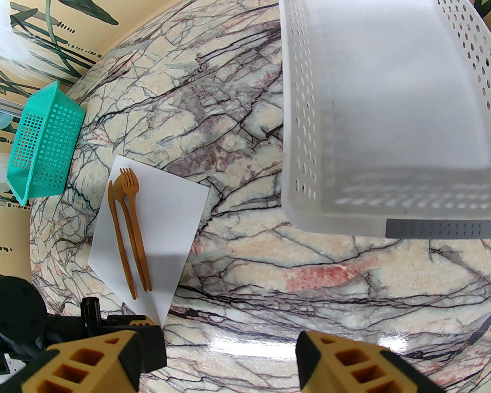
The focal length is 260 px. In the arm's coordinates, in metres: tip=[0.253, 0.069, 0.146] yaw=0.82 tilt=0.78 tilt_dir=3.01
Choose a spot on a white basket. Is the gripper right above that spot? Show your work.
White basket: pixel (303, 114)
Going straight down, the gripper lands at: (307, 271)
Error right in the image ≈ 0.013 m
Error up in the image ≈ 0.124 m
Image right, in the arm's axes = (cos(yaw), sin(yaw)) = (cos(0.82), sin(0.82)) = (0.682, 0.731)
Image up, in the arm's axes = (-sin(yaw), cos(yaw)) = (-0.731, 0.682)
Move = error right · image right + error up · image up = 0.013 · (0.682, 0.731) + 0.124 · (-0.731, 0.682) = (-0.082, 0.094) m
Goal = tip + move = (0.253, 0.069) + (-0.082, 0.094) = (0.171, 0.163) m
Distance to move = √((-0.082)² + 0.094²) = 0.125 m
Lined up (within 0.02 m)? 0.125 ≥ 0.02, so no
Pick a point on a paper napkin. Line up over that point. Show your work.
Paper napkin: pixel (165, 214)
Going straight down, the gripper lands at: (307, 271)
Error right in the image ≈ -0.172 m
Error up in the image ≈ 0.060 m
Image right, in the arm's axes = (cos(yaw), sin(yaw)) = (cos(0.82), sin(0.82)) = (0.682, 0.731)
Image up, in the arm's axes = (-sin(yaw), cos(yaw)) = (-0.731, 0.682)
Move = error right · image right + error up · image up = -0.172 · (0.682, 0.731) + 0.060 · (-0.731, 0.682) = (-0.161, -0.085) m
Goal = tip + move = (0.253, 0.069) + (-0.161, -0.085) = (0.092, -0.016) m
Distance to move = √((-0.161)² + (-0.085)²) = 0.182 m
Lined up before moving (within 0.02 m)? 0.182 ≥ 0.02, so no
